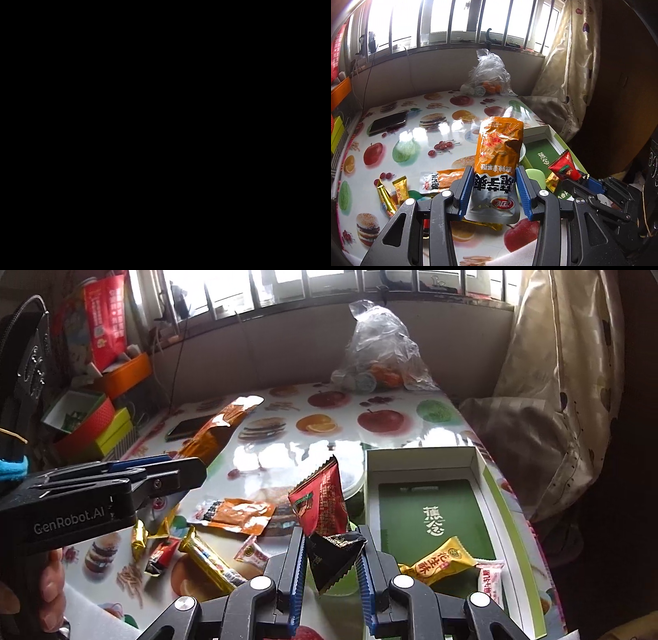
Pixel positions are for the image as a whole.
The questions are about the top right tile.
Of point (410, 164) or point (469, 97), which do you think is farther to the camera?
point (469, 97)

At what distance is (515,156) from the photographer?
126 millimetres

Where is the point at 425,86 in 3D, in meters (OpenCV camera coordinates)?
(-0.319, -0.237, 0.497)

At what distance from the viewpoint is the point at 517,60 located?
604 millimetres

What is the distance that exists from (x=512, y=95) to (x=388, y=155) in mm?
501

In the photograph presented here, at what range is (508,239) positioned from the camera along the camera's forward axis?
0.17 meters

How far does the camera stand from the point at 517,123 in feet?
0.48

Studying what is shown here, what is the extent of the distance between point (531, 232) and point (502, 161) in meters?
0.18

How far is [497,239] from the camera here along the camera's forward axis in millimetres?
172

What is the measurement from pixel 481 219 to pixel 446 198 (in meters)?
0.04

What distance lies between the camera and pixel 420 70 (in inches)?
17.19

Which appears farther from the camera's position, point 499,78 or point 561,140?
point 499,78

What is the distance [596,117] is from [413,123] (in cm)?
105.3

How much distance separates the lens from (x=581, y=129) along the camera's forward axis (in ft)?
2.64

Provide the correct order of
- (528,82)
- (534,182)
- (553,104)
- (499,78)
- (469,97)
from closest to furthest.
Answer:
1. (534,182)
2. (499,78)
3. (469,97)
4. (553,104)
5. (528,82)

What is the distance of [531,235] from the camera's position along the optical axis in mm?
179

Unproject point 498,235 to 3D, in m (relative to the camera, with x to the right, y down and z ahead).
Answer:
(0.008, 0.177, 0.177)
